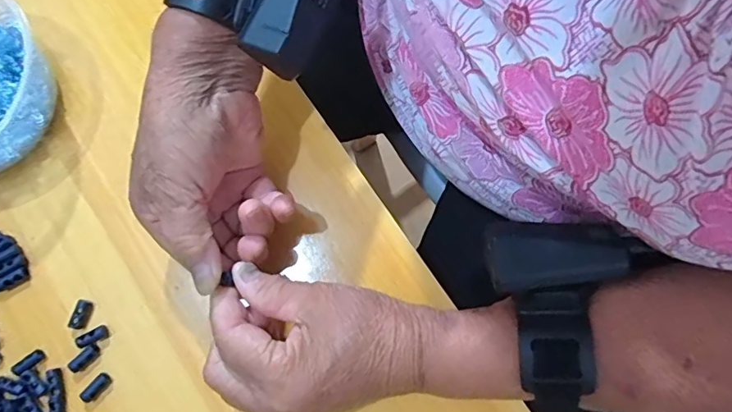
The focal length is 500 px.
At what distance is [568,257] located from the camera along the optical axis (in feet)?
0.82

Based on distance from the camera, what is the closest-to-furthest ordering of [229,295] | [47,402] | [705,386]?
[705,386] < [229,295] < [47,402]

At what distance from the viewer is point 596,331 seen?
244mm

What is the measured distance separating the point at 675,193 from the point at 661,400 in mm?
110

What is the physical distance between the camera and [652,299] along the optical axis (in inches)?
9.33

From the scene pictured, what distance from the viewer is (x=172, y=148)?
0.848ft

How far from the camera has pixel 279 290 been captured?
28.1 cm

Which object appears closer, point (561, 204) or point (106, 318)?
point (561, 204)

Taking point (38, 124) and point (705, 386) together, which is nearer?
point (705, 386)

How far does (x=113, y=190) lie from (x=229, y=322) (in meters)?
0.15

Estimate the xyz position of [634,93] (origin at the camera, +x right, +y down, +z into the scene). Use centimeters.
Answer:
(9.8, -4.1, 17.8)

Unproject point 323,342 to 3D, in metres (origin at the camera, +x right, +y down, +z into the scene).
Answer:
(-0.022, 0.071, 0.259)

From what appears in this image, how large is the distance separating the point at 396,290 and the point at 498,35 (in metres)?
0.17

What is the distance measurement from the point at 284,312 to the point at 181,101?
123 millimetres

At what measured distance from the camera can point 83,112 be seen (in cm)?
36.3

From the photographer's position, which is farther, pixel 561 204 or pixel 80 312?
pixel 80 312

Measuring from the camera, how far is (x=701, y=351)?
0.22 meters

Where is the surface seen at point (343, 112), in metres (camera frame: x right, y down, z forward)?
(-0.019, -0.081, 0.433)

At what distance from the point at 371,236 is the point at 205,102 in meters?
0.13

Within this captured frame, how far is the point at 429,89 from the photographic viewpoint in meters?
0.31

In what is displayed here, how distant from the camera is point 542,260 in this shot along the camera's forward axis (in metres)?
0.25

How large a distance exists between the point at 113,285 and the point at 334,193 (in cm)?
15.7

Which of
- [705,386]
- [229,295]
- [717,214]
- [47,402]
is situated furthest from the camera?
[47,402]
